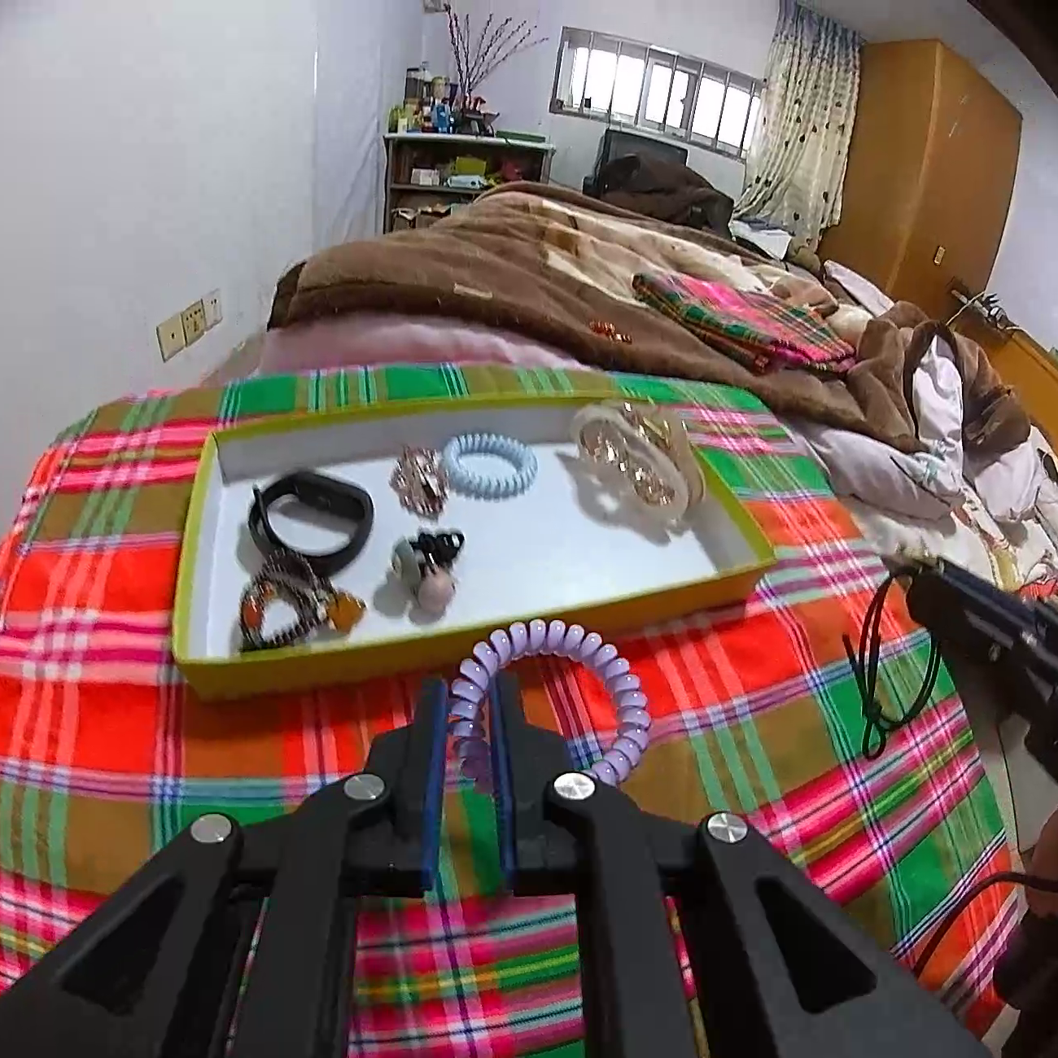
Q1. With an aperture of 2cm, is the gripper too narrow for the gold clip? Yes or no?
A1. yes

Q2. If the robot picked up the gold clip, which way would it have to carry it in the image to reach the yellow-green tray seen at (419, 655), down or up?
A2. down

